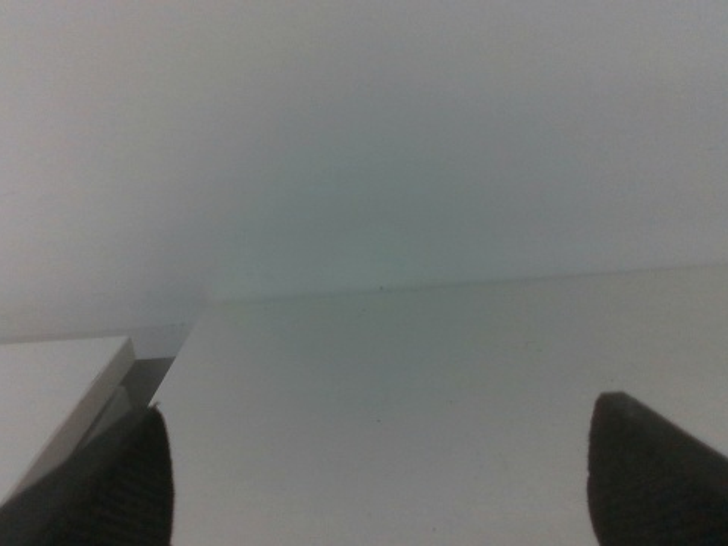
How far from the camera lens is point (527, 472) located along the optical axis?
0.407m

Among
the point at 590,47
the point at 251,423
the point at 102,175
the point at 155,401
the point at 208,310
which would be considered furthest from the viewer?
the point at 208,310

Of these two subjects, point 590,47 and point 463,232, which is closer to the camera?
point 590,47

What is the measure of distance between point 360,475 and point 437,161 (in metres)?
0.304

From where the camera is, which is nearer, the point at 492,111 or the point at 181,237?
the point at 492,111

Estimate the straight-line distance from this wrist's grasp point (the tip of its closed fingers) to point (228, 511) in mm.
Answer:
318

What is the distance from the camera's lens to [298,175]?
2.051 ft

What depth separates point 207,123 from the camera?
1.994 feet

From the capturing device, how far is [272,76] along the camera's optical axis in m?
0.590

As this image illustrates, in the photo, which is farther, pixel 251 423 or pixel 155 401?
pixel 155 401

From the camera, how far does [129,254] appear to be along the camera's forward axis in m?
0.664

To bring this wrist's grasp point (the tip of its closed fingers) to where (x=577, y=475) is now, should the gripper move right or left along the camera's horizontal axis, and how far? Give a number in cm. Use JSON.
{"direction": "right", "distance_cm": 12.0}

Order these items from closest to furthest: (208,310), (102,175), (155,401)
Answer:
(155,401)
(102,175)
(208,310)

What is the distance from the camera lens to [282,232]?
650 mm

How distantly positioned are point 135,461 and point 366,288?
0.571 meters

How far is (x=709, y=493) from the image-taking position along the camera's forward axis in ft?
0.273

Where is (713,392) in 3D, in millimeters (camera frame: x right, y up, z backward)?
(233, -80, -460)

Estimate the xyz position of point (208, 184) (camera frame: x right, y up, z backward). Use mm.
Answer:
(-143, 82, -632)

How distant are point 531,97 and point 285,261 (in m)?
0.269

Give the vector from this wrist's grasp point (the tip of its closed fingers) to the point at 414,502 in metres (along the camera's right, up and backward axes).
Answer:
(0.025, -0.103, -0.276)

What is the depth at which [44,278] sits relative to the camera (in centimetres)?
67.7

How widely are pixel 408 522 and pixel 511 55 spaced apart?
388 mm

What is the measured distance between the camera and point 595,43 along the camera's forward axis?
0.570 m

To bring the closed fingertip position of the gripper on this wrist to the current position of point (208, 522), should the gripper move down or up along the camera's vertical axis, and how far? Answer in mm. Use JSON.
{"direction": "down", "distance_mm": 115}

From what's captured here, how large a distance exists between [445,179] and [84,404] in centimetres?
35.7

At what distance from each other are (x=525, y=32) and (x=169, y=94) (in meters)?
0.307

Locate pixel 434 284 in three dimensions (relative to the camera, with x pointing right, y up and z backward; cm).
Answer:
(6.9, -1.1, -66.6)
